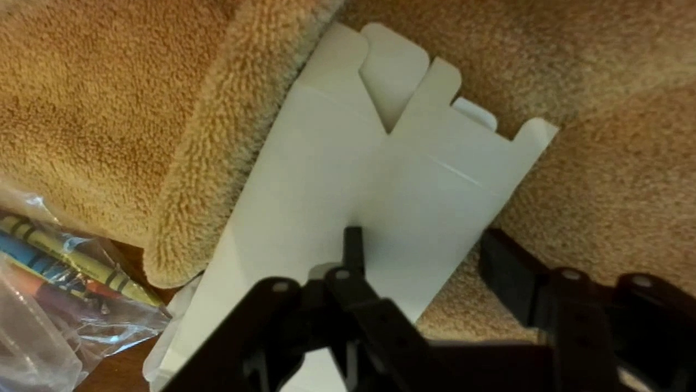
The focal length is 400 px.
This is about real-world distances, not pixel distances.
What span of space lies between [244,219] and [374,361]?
9.0 centimetres

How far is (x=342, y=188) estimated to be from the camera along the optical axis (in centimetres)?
14.9

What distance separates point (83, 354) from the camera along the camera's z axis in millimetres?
223

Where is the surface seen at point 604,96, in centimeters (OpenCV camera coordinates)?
(8.8, -3.4, 13.8)

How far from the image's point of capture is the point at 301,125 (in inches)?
5.58

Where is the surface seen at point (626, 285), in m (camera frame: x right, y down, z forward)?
(0.079, 0.025, 0.113)

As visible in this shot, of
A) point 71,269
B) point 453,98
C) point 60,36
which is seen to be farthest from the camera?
point 71,269

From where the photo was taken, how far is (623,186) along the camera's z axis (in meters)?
0.145

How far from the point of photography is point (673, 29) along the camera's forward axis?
129mm

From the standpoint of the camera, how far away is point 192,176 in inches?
6.00

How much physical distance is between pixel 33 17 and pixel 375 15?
0.444 feet

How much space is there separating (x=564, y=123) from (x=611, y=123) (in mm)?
15

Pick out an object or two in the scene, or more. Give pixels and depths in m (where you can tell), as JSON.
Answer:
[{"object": "clear plastic bag", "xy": [30, 338]}, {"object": "brown towel", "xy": [620, 218], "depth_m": 0.149}, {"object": "flattened white box", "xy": [306, 162], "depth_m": 0.146}]

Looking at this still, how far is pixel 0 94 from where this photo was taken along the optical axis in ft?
0.578

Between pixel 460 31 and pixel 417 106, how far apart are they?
0.098 feet

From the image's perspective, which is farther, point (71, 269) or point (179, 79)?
point (71, 269)

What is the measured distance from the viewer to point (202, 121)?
149 mm

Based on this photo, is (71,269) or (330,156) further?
(71,269)
